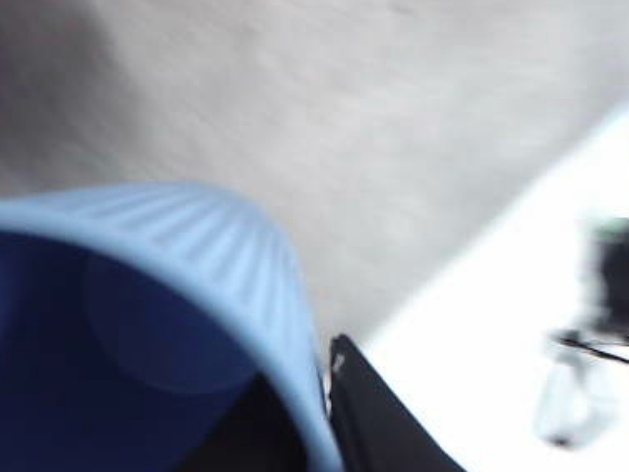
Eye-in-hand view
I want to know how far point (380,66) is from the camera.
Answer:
12.5 inches
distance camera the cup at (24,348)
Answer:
5.9 inches
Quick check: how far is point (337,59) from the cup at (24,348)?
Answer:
7.5 inches
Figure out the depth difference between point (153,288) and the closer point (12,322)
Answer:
1.5 inches
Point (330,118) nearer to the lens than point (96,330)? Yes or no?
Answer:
No
